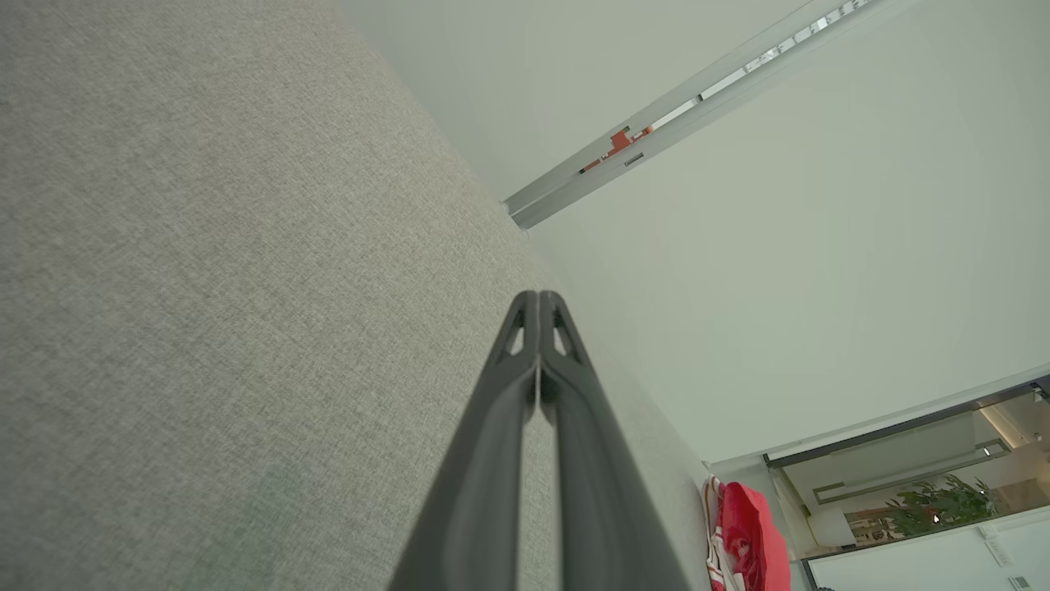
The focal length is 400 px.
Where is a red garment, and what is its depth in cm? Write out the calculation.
Pixel: (756, 547)
Opposite edges: (725, 547), (777, 531)
Apparent size = √((777 - 725)² + (547 - 531)²) = 54 px
Actual size ≈ 6.6 cm
Distance from the camera = focal length × actual size / apparent size = 400 × 6.6 / 54 = 48.9 cm
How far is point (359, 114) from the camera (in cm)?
28.4
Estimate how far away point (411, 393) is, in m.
0.209
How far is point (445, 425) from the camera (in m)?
0.218
